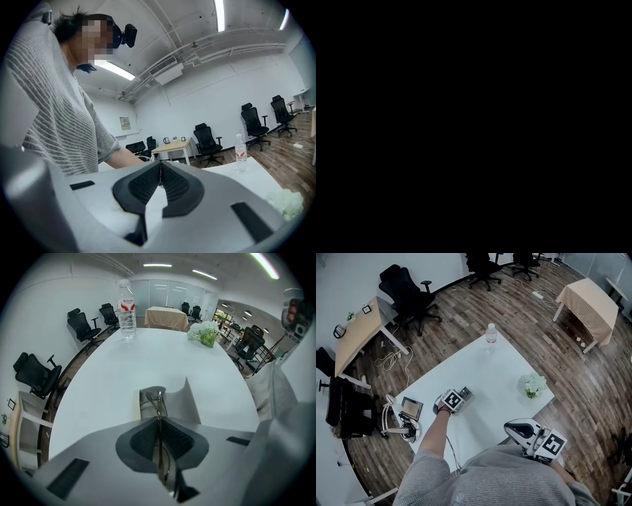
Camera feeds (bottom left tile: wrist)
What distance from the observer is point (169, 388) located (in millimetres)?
166

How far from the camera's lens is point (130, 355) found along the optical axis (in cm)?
22.6

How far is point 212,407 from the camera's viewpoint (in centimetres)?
14.2

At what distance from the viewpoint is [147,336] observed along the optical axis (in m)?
0.309

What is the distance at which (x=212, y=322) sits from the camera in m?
0.234

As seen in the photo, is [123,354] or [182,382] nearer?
[182,382]

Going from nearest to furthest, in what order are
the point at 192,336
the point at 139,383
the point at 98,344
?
1. the point at 139,383
2. the point at 192,336
3. the point at 98,344

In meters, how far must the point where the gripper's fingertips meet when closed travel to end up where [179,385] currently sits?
0.086

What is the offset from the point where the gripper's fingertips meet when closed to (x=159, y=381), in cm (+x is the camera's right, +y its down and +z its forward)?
(-0.5, -4.9, 6.4)

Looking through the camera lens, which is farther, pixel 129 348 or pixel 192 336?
pixel 192 336

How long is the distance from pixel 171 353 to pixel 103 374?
22.0cm

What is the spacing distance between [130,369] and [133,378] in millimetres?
31

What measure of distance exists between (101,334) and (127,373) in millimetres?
3412

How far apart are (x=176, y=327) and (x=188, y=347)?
1562mm

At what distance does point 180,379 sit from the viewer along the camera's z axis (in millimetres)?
182

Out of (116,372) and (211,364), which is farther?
(211,364)

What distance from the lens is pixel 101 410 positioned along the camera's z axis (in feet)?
0.413

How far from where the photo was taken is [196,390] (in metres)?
0.166

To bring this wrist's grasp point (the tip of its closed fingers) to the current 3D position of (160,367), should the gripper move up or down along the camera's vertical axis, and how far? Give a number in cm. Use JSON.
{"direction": "up", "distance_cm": 8.7}

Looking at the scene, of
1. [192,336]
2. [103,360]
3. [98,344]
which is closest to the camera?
[103,360]

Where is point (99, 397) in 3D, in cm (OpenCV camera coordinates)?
(-13.6, 4.0, 14.1)

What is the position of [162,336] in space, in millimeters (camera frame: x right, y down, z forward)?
(19, -200, 313)

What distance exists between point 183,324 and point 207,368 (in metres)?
1.645

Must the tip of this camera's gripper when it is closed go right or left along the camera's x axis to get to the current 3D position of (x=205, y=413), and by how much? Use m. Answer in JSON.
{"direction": "right", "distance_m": 0.091}

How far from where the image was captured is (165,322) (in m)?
1.358

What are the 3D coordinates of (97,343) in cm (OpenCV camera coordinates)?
(-193.3, -114.4, 178.7)

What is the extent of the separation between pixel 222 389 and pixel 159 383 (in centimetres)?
18.0
